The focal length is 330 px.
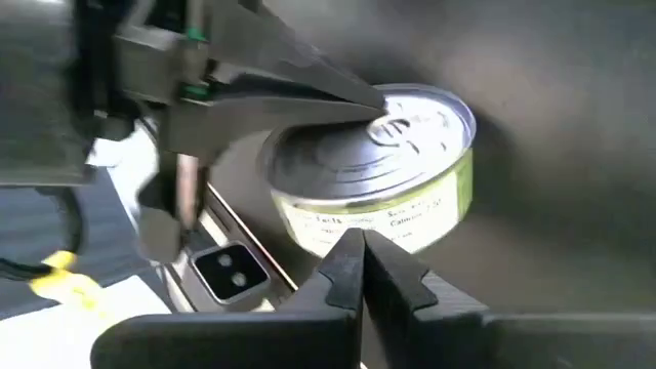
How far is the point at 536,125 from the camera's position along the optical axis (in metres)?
0.142

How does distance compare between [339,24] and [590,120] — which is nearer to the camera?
[590,120]

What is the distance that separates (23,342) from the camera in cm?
141.2

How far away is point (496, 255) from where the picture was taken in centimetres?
15.6

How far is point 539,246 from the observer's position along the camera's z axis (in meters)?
0.146

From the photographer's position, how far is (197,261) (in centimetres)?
22.9

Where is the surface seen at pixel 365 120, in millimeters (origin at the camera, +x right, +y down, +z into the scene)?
(14, -29, 147)

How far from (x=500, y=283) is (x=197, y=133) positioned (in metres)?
0.151

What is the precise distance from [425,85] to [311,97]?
0.064 meters

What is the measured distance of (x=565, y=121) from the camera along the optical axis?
5.35 inches

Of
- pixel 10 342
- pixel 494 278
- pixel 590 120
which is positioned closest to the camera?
pixel 590 120

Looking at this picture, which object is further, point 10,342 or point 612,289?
point 10,342

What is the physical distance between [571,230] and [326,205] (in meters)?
0.105

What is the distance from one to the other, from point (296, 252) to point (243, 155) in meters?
0.086

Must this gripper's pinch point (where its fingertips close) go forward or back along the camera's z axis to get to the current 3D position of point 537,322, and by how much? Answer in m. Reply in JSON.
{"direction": "back", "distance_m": 0.075}

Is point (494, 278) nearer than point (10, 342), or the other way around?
point (494, 278)

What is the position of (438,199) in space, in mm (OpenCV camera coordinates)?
(39, 5, 124)

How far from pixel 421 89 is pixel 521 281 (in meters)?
0.100

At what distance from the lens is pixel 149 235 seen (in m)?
0.152

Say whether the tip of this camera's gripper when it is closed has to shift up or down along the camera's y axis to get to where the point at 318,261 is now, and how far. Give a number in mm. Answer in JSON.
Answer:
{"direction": "down", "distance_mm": 33}

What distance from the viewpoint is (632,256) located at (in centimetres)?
12.7

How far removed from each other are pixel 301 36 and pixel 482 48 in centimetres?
11.2

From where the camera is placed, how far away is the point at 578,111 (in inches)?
5.23

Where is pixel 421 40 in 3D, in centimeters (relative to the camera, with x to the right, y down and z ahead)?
(4.4, -7.3, 16.7)

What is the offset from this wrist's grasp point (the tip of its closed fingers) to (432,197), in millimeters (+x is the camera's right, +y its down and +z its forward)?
(25, -14, 13)

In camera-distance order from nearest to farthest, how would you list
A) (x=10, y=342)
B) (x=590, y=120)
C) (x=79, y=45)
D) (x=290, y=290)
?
(x=79, y=45)
(x=590, y=120)
(x=290, y=290)
(x=10, y=342)

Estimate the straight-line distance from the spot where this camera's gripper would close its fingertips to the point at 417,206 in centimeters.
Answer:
2.5
